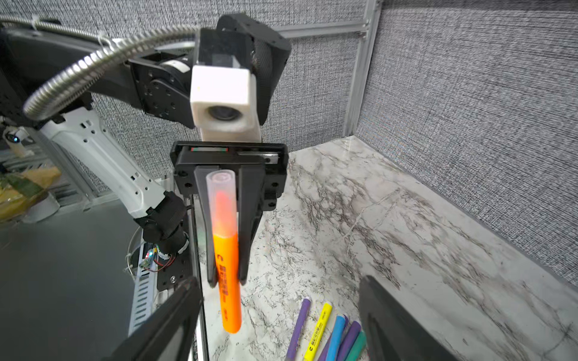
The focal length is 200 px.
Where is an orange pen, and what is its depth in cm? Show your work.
Pixel: (228, 266)
Edges: (214, 252), (238, 250)
Apparent size = sqrt((238 - 214)**2 + (252 - 250)**2) = 24 px
Real size ~ 1.4 cm
Depth = focal length * real size / apparent size = 200 * 1.4 / 24 = 11.7 cm
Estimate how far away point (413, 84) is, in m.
0.670
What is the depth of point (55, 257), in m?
0.500
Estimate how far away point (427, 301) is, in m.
0.400
